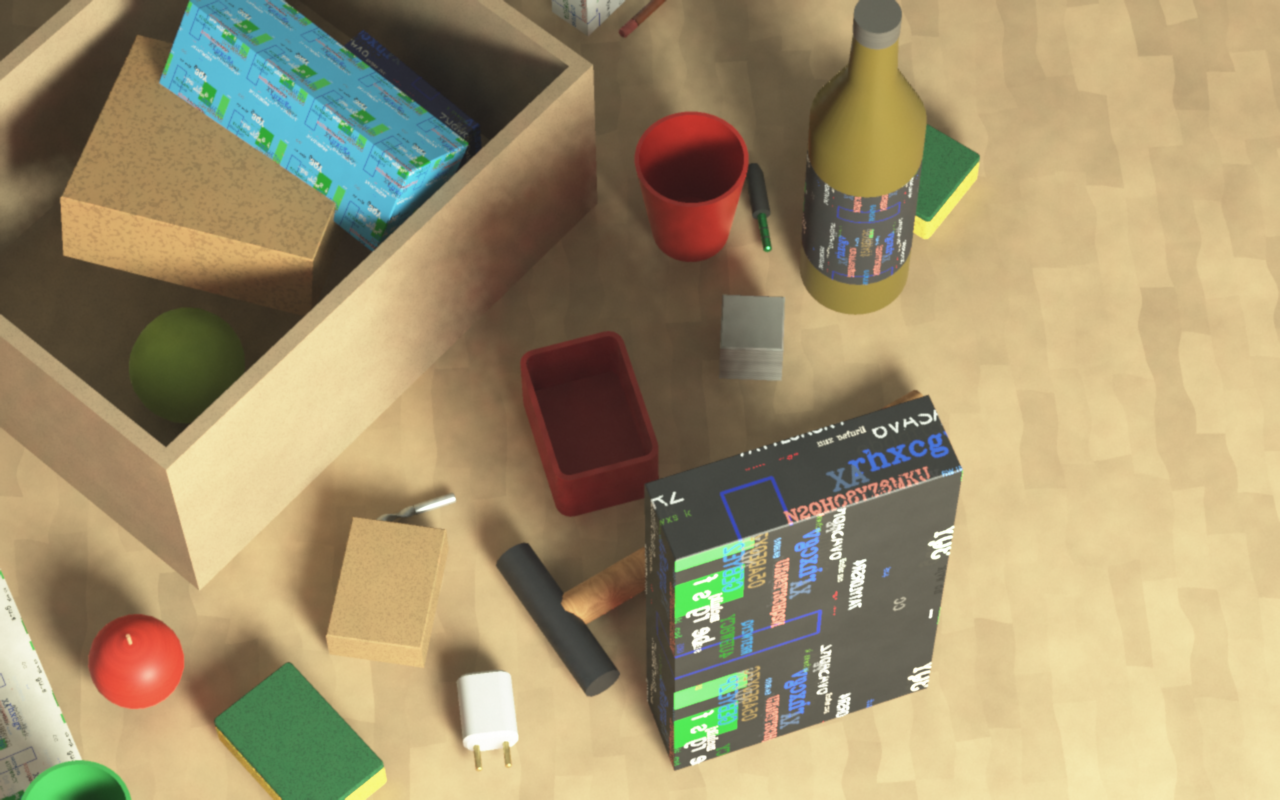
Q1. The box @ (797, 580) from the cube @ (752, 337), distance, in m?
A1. approximately 0.33 metres

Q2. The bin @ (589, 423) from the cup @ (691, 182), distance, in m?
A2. approximately 0.20 metres

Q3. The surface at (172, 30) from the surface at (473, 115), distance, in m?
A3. approximately 0.22 metres

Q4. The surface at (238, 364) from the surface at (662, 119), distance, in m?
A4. approximately 0.33 metres

